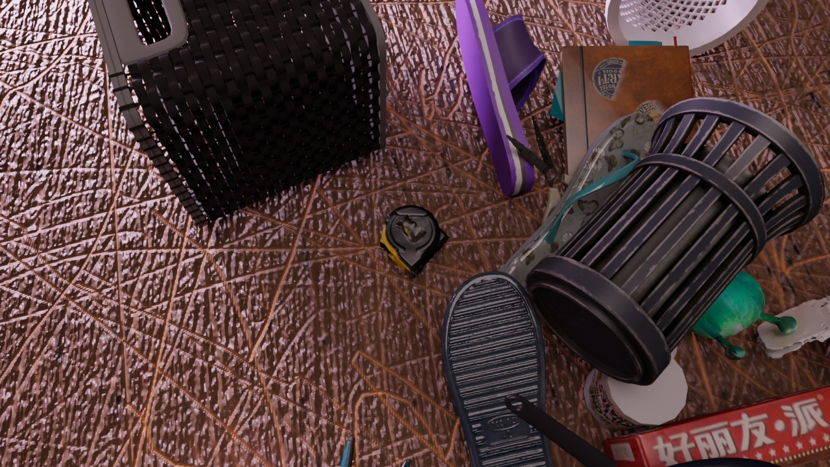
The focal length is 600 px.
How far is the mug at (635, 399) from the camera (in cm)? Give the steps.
Opposite edges: (585, 402), (687, 387)
Real span: about 10.6 cm
Span in the image = sqrt((687 - 585)^2 + (402 - 387)^2) = 103 px
Depth = focal length * real span / span in the image = 600 * 10.6 / 103 = 61.7 cm
